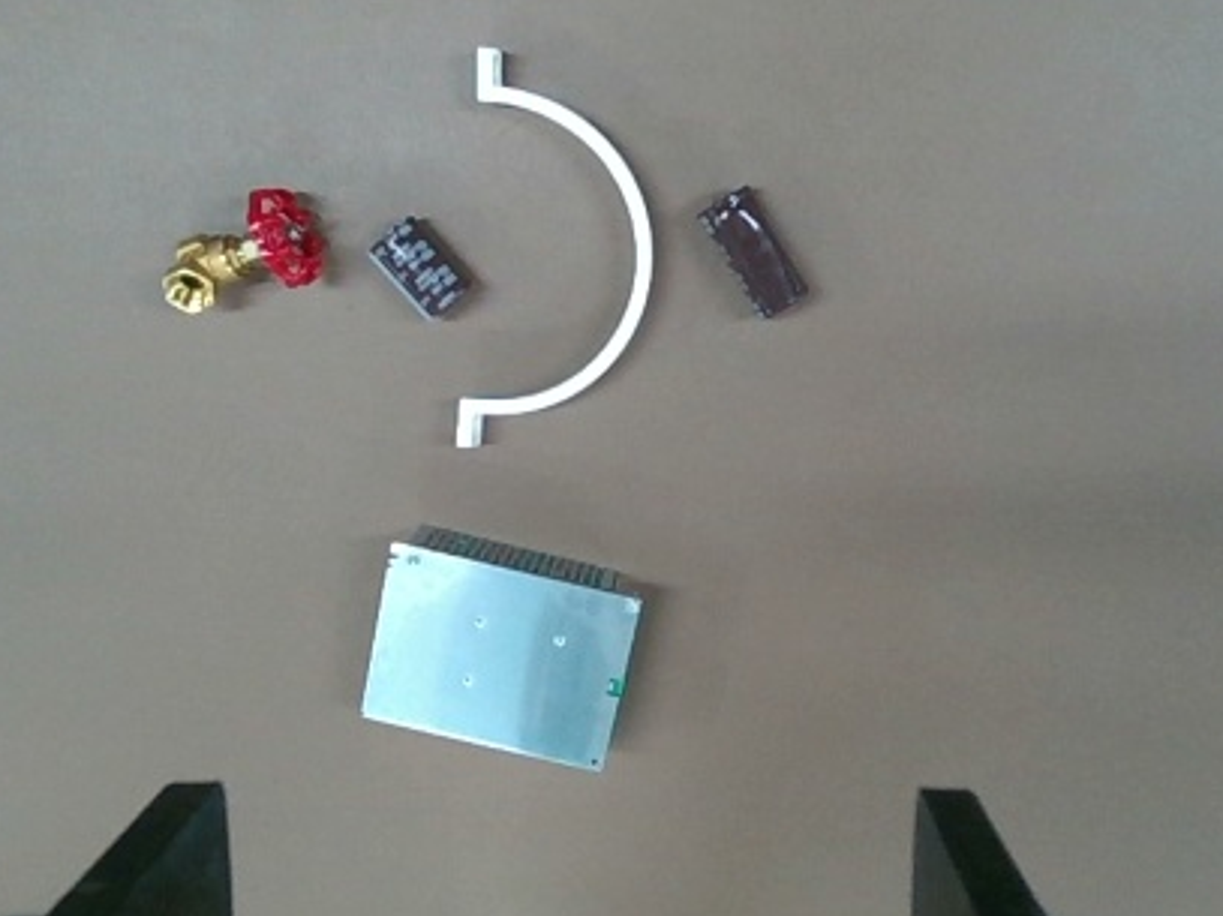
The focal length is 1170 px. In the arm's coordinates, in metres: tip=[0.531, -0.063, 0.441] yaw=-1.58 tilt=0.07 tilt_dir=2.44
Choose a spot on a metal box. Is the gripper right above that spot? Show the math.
Metal box: at (503, 641)
Going straight down, the gripper lands at: (665, 406)
Offset right in the picture: about -0.083 m
Offset up in the picture: about -0.116 m
Picture right, in the arm's axes = (cos(yaw), sin(yaw)) = (cos(-1.58), sin(-1.58)) = (-0.009, -1.000)
Picture up, in the arm's axes = (-sin(yaw), cos(yaw)) = (1.000, -0.009)
Move = offset right * picture right + offset up * picture up = -0.083 * (-0.009, -1.000) + (-0.116) * (1.000, -0.009) = (-0.115, 0.084) m
Target = tip + move = (0.531, -0.063) + (-0.115, 0.084) = (0.416, 0.021) m
Length of the move = sqrt((-0.115)^2 + 0.084^2) = 0.142 m
Lined up (within 0.02 m)? 0.142 >= 0.02, so no
